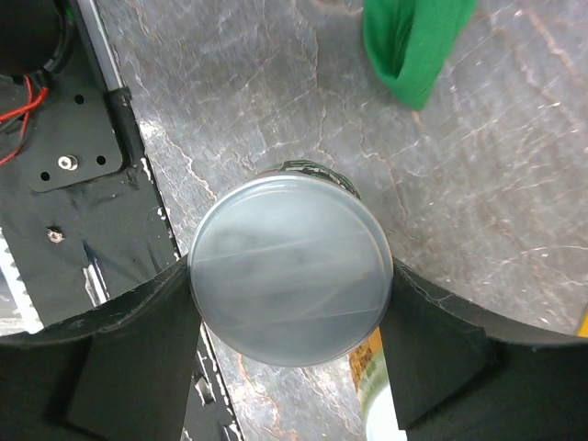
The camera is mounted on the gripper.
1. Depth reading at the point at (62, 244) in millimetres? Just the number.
250
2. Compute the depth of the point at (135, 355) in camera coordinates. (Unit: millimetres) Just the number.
80
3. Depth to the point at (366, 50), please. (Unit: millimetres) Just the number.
230
